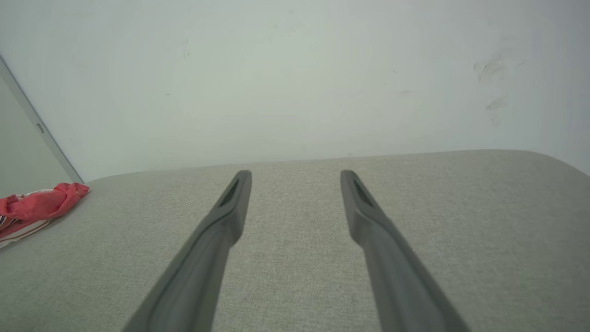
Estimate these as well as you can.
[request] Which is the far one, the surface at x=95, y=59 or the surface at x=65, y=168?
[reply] surface at x=65, y=168
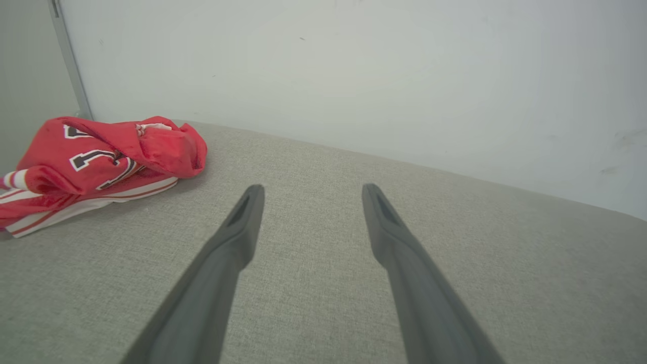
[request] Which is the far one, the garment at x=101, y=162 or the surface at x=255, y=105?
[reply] surface at x=255, y=105
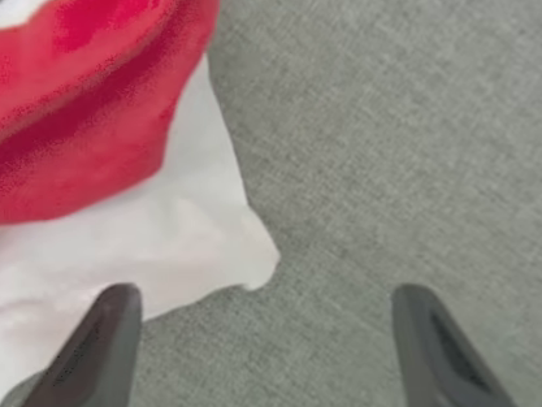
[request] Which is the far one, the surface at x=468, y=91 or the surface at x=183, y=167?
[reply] surface at x=468, y=91
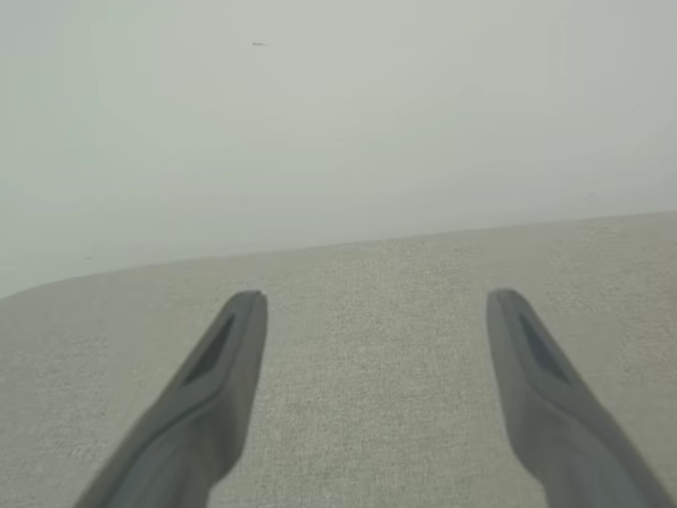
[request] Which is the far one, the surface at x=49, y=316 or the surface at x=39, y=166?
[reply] surface at x=39, y=166
